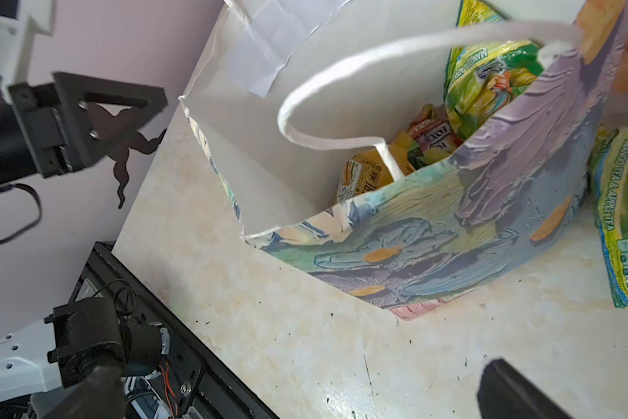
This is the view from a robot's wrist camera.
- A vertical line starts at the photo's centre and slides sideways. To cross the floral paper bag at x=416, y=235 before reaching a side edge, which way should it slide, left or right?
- Right
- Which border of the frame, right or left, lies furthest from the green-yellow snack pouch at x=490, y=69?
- Left
